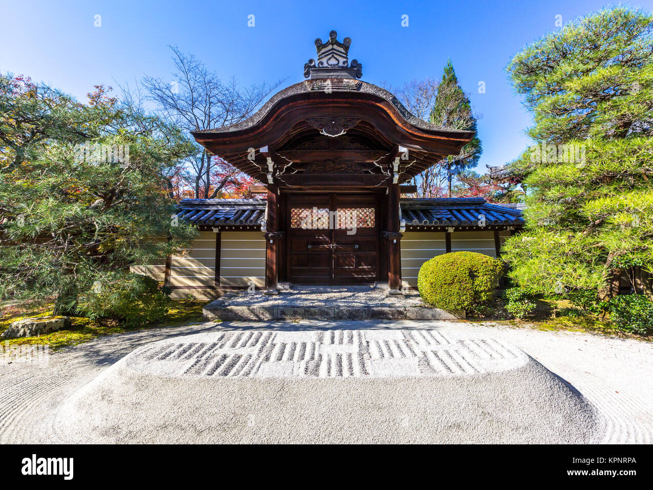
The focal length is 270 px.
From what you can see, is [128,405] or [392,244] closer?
[128,405]

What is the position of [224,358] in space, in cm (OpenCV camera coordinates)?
(-102, 113, 271)

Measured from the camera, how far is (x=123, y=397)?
226 centimetres

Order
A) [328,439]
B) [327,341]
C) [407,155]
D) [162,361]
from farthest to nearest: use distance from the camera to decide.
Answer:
[407,155] > [327,341] > [162,361] > [328,439]

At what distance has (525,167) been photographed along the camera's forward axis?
520 cm

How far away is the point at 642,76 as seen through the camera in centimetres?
398

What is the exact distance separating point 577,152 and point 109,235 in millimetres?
7956

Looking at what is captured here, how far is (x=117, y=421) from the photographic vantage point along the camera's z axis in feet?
6.93

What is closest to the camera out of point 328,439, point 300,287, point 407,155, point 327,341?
point 328,439

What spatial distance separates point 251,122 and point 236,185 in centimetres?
1053

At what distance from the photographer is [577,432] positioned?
6.71 feet

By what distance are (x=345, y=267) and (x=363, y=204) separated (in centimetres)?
185

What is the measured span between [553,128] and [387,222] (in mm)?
3550

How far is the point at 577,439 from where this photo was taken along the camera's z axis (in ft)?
6.58

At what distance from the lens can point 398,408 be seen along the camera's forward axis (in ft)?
7.00

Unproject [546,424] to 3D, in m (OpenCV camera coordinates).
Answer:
(1.70, 1.38, 2.07)

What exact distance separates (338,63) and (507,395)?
690 centimetres

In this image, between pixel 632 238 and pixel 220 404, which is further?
pixel 632 238

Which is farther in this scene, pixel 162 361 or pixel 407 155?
pixel 407 155

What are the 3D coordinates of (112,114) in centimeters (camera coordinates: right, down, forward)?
(-410, -252, 522)

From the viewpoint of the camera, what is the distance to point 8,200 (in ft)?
12.6

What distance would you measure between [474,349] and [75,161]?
608 centimetres

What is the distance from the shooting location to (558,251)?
4.39 m
